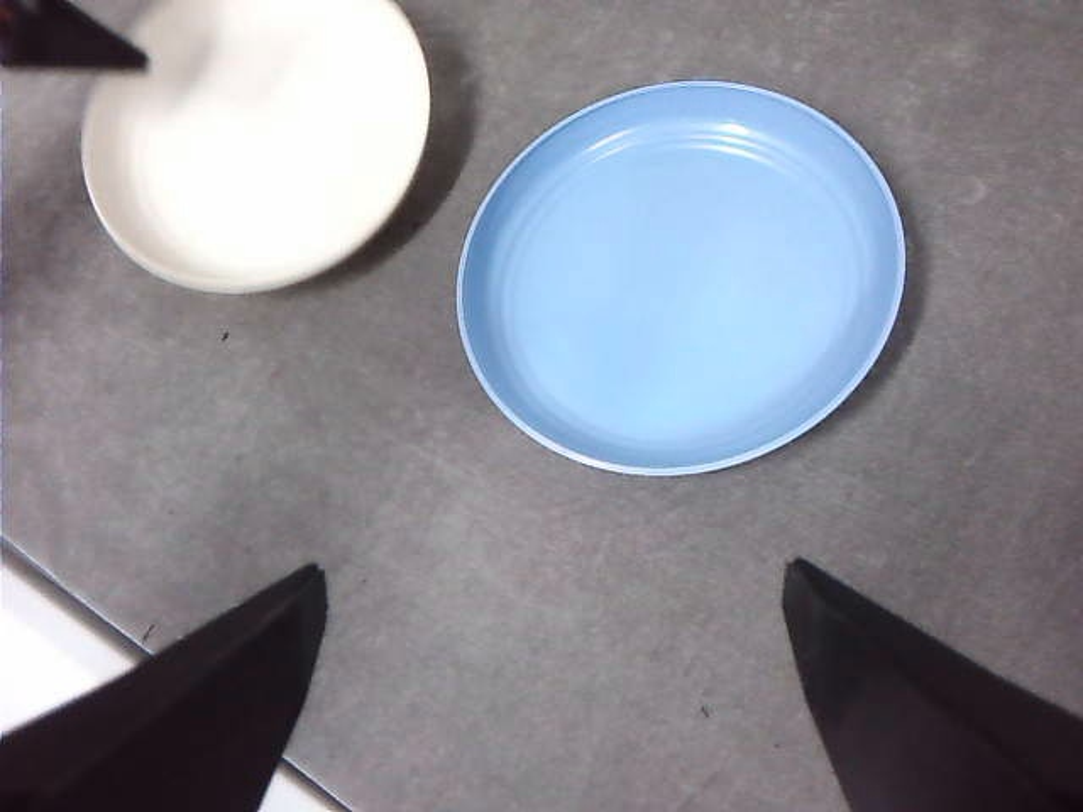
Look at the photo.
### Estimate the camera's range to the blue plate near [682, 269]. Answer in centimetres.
36.6 centimetres

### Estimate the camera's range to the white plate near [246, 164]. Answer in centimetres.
45.4 centimetres

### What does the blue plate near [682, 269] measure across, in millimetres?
198 millimetres

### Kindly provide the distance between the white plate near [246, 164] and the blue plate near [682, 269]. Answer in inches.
10.7 inches

